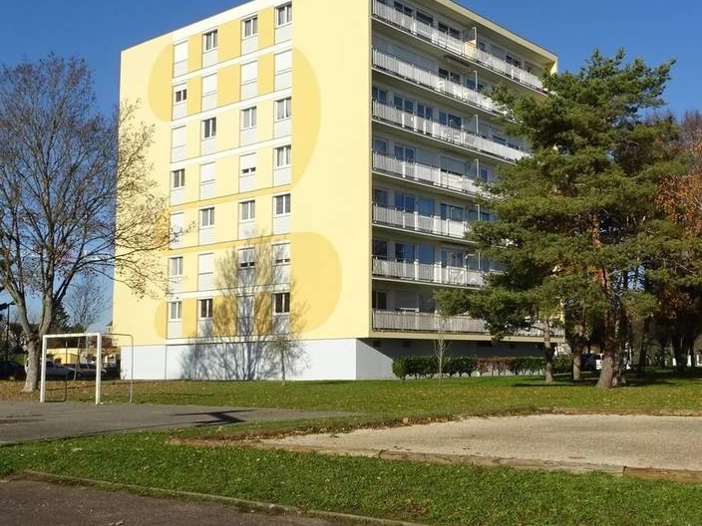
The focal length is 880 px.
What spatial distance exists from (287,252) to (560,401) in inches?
1150

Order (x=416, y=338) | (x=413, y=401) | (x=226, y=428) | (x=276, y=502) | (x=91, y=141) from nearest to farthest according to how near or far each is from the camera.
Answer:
(x=276, y=502), (x=226, y=428), (x=413, y=401), (x=91, y=141), (x=416, y=338)

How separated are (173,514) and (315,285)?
39929 mm

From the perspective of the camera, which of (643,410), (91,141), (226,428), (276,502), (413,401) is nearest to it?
(276,502)

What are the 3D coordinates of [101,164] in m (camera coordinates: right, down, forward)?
(-9.40, -3.72, 34.39)

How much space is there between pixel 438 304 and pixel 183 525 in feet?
91.8

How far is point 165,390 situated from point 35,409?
40.8 ft

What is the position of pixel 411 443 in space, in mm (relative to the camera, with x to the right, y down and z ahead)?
(857, 2557, 12439)

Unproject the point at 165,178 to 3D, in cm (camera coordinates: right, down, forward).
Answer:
(-1143, -522, 5582)

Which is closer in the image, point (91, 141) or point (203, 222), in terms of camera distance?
point (91, 141)

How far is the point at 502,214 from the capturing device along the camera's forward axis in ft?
105

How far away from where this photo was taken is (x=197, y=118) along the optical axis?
5442cm

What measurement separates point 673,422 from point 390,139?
117ft

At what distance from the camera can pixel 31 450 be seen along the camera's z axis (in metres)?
12.4

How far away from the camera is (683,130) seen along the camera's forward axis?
3754 centimetres

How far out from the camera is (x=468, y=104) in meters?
54.5

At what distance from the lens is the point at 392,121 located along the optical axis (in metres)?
49.0

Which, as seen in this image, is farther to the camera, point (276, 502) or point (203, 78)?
point (203, 78)

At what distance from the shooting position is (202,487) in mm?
8939

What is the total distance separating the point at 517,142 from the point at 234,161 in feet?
65.9

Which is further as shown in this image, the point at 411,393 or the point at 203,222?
the point at 203,222

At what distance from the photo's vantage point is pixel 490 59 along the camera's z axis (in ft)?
186

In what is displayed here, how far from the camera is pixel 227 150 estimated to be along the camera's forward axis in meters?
52.4
